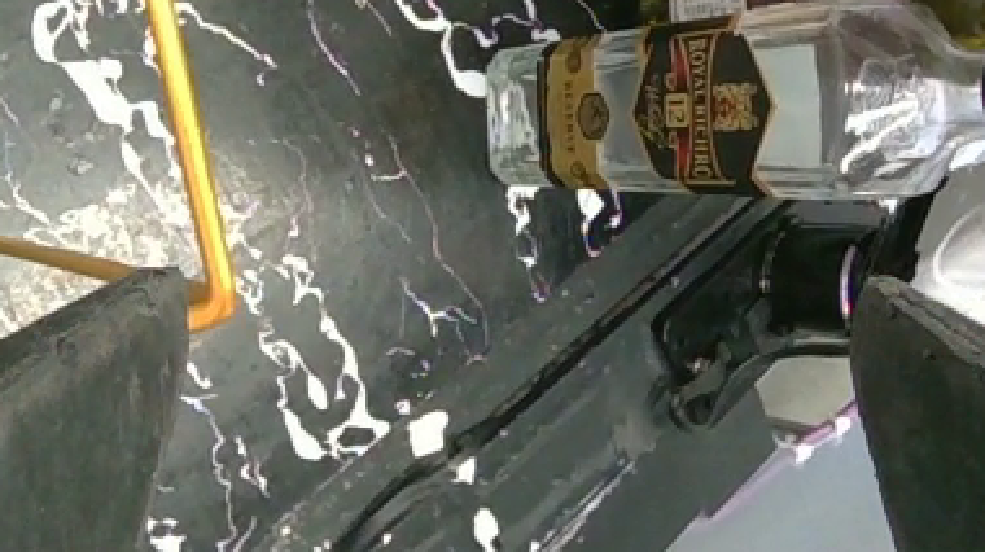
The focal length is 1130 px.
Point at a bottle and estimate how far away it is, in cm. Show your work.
Location: (822, 99)
Edges: (839, 1), (839, 198)
Size in the image = 198 - 1 = 197 px
Physical size ~ 6.6 cm
Depth = focal length * physical size / size in the image = 1130 * 6.6 / 197 = 37.9 cm
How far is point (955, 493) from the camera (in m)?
0.114
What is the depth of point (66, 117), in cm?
39.0
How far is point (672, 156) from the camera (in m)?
0.417
